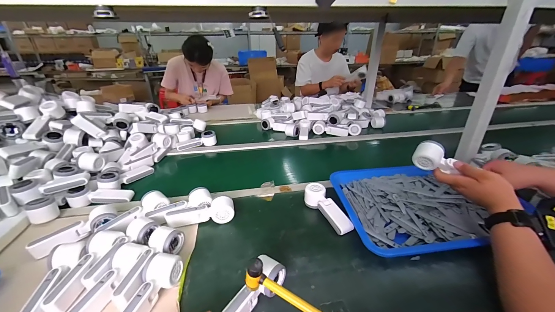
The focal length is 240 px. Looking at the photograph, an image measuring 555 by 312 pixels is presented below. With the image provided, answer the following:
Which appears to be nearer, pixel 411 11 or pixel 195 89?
pixel 411 11

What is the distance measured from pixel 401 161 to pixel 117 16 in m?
1.30

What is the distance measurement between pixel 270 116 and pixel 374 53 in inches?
27.99

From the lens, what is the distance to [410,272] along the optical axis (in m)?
0.49

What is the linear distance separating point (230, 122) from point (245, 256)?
0.93 m

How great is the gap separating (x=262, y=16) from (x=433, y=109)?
4.997ft

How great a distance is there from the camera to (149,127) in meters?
1.01

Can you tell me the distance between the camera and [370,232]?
1.848ft

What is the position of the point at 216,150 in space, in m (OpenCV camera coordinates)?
(-0.267, -0.022, 1.030)

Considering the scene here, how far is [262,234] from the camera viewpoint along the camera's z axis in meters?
0.59

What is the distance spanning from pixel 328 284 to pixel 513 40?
771mm

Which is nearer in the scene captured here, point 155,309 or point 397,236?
point 155,309

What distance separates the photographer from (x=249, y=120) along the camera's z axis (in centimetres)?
133.9

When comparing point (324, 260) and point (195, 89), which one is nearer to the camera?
point (324, 260)

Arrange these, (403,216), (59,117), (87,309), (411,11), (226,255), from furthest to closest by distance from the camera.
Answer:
1. (411,11)
2. (59,117)
3. (403,216)
4. (226,255)
5. (87,309)

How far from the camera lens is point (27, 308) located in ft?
1.27

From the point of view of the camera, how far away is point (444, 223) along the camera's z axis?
0.58 m

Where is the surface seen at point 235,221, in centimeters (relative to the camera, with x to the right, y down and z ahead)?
(-11.0, 17.2, 61.6)

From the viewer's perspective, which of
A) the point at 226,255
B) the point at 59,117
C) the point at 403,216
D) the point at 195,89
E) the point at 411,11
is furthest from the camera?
the point at 195,89

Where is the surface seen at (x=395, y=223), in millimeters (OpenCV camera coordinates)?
(295, 169, 587)

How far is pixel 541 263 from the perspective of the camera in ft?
1.39

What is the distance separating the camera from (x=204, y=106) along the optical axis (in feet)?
5.08

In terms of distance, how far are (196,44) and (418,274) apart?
4.804 feet
